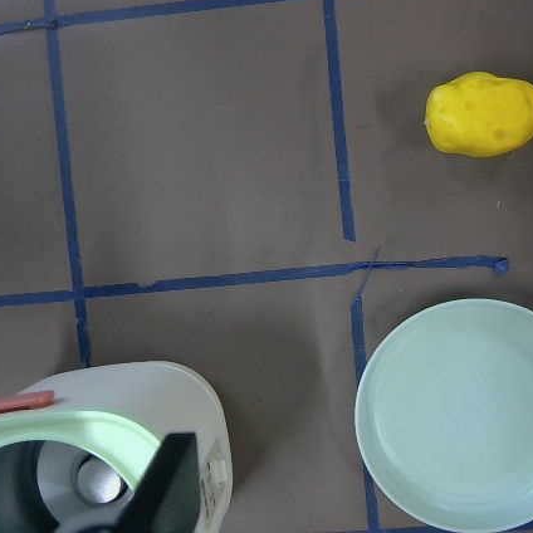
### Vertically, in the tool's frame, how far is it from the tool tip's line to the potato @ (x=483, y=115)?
Up: 119 mm

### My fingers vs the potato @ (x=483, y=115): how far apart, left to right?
Right: 103 mm

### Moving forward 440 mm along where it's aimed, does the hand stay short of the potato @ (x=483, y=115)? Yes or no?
No

